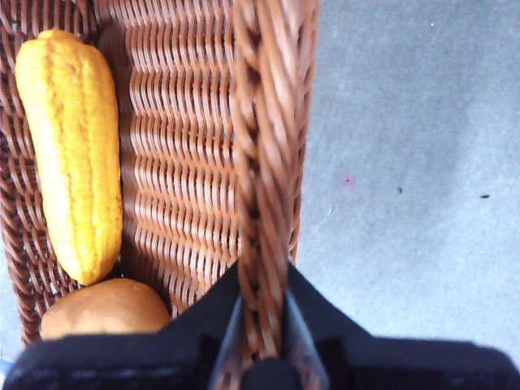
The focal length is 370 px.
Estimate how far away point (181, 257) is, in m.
0.20
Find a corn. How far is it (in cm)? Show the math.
Location: (71, 150)
Edges: (53, 30), (105, 273)
Apparent size = sqrt((105 - 53)^2 + (273 - 30)^2) = 249 px
Physical size: about 13.4 cm
Distance from the camera = focal length * physical size / apparent size = 370 * 13.4 / 249 = 19.9 cm
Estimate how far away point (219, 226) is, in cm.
17.8
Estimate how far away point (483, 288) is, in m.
0.25
